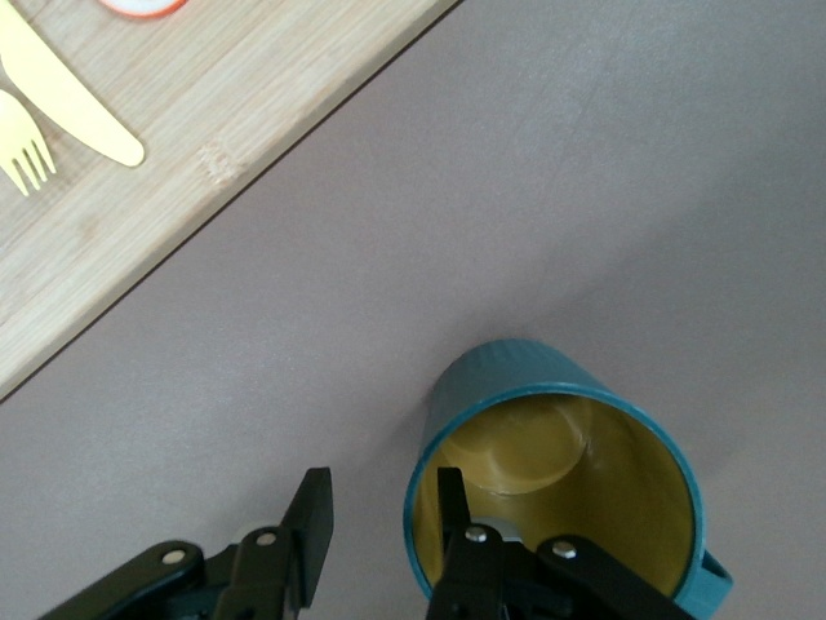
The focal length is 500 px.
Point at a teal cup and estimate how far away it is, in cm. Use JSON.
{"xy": [558, 457], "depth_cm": 22.8}
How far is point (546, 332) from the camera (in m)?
0.23
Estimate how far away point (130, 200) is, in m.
0.22
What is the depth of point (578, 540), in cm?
10.9
